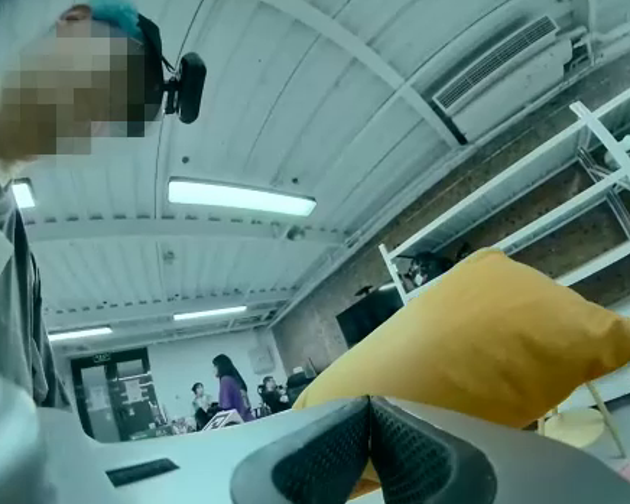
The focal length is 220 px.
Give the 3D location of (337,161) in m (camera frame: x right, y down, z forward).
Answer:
(0.180, -0.840, 1.998)

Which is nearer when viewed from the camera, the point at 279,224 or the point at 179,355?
the point at 279,224

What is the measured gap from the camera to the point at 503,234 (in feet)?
5.247

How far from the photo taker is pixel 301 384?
103.26 inches

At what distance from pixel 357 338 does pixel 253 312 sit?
3.063m

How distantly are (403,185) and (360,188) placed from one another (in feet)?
2.085

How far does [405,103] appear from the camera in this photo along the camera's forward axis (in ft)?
5.676

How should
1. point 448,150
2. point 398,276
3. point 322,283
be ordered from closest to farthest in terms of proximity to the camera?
point 398,276 → point 448,150 → point 322,283

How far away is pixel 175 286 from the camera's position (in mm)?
3324

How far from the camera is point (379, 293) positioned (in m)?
2.301

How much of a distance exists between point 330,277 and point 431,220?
2064 millimetres

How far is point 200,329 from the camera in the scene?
470.4cm

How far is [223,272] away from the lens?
11.289 feet

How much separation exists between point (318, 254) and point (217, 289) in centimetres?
188.9

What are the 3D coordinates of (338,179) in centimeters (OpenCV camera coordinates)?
(24.6, -81.8, 246.8)

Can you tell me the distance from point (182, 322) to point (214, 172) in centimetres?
356.7

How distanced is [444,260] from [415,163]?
4.463 ft

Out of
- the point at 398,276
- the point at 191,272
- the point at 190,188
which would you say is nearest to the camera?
the point at 190,188

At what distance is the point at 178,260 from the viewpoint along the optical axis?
284.3cm

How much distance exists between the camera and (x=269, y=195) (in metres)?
1.877

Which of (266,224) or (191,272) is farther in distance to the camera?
(191,272)

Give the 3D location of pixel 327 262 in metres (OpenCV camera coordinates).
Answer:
(0.207, 0.172, 3.837)

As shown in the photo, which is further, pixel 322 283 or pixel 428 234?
pixel 322 283
